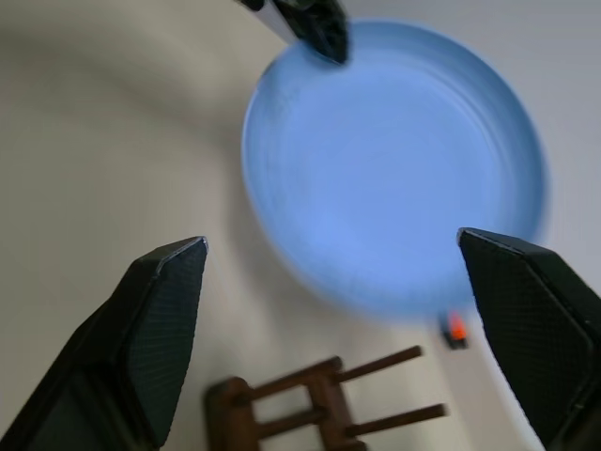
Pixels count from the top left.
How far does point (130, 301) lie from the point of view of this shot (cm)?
6.5

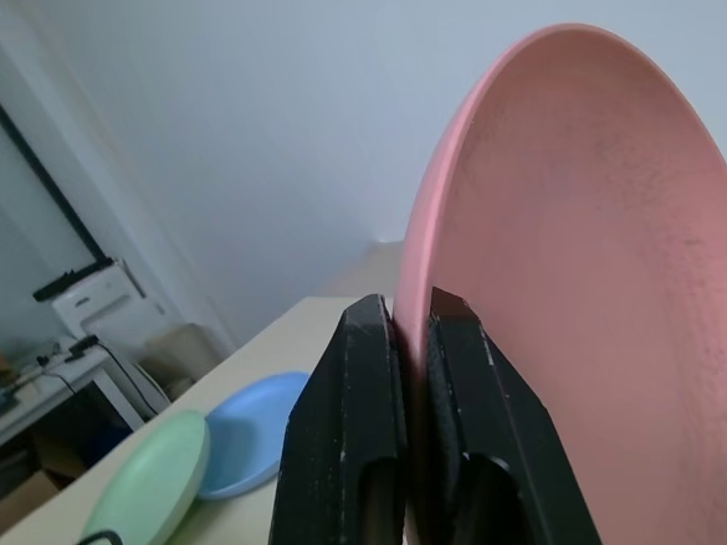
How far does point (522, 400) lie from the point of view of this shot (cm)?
6.6

